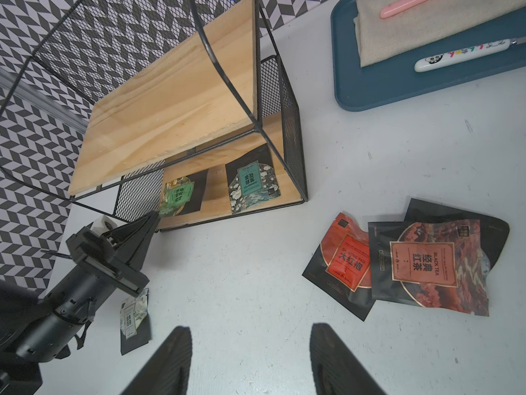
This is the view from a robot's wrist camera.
Which side of the red tea bag at (344, 262) would you tap to send it away from the middle of the picture, right or left?
Left
Would cropping away the right half of the photo leave the part of the pale tea bag at (133, 313) in it?
Yes
Compared with the spot now at the image centre, does the black-and-red tea bag at (427, 267) slip out of the picture earlier or later when the camera turns right?
Later
